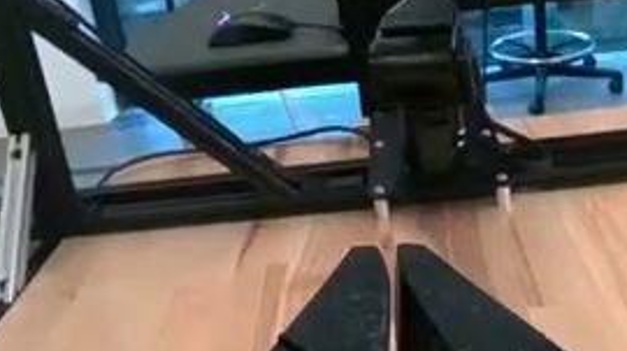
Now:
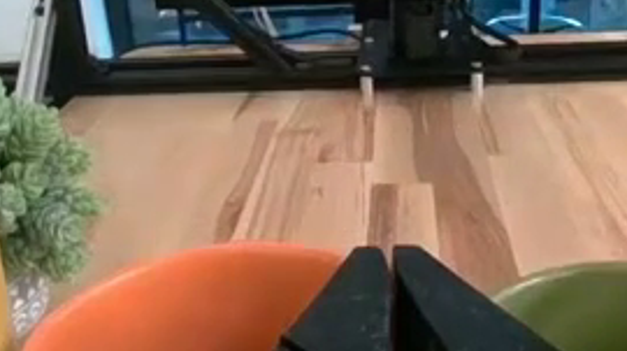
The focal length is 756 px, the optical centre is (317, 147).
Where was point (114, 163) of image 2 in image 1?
[113, 335]
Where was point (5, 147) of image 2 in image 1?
out of view
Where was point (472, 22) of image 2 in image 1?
[491, 123]
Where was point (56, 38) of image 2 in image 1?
[37, 180]
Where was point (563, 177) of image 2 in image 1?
[619, 339]
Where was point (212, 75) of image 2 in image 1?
[210, 206]
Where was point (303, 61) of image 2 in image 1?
[308, 184]
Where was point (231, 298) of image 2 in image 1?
out of view
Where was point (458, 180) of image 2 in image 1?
hidden
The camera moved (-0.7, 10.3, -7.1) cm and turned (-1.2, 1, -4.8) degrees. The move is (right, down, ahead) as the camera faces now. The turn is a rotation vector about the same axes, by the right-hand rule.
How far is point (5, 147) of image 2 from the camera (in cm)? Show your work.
Same point in image 1: out of view, so can't triangulate
Depth by eye ≈ 34.4 cm
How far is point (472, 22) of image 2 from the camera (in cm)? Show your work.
Same point in image 1: (491, 123)
Lens distortion: small
Without the rotation = (491, 123) rotated by (1.2, -1, 4.8) degrees = (479, 121)
Disparity in y = 121 - 22 = 99 px
Pixels from centre = 121 - 147 = -26 px
Depth = (focal length × move down - pixels from centre × move ahead) / disparity = (756 × 10.3 - (-26) × (-7.1)) / 99 = (7786.8 - 184.6) / 99 = 7602.2 / 99 = 76.8 cm
